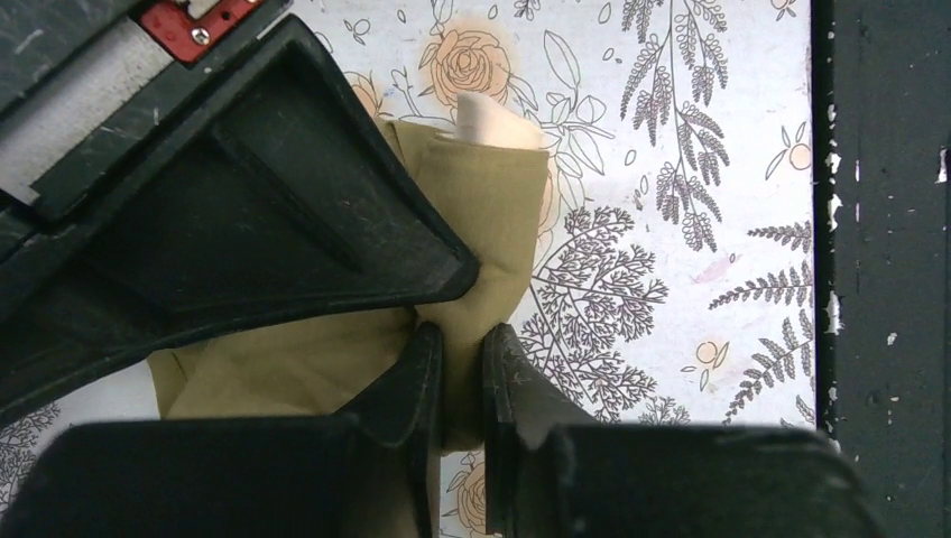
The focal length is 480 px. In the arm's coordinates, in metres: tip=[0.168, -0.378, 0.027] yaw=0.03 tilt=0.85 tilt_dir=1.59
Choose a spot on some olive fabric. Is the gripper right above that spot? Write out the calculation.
Olive fabric: at (292, 369)
Where the gripper would land: (470, 328)
Gap right in the image ≈ -0.056 m
Gap up in the image ≈ -0.011 m
Image right, in the arm's axes = (cos(yaw), sin(yaw)) = (cos(0.03), sin(0.03)) = (1.000, 0.030)
Image up, in the arm's axes = (-sin(yaw), cos(yaw)) = (-0.030, 1.000)
Move = gap right · image right + gap up · image up = -0.056 · (1.000, 0.030) + (-0.011) · (-0.030, 1.000) = (-0.056, -0.013) m
Target = tip + move = (0.168, -0.378) + (-0.056, -0.013) = (0.112, -0.391) m
Length of the move = √((-0.056)² + (-0.013)²) = 0.057 m
Lined up (within 0.02 m)? 0.057 ≥ 0.02, so no
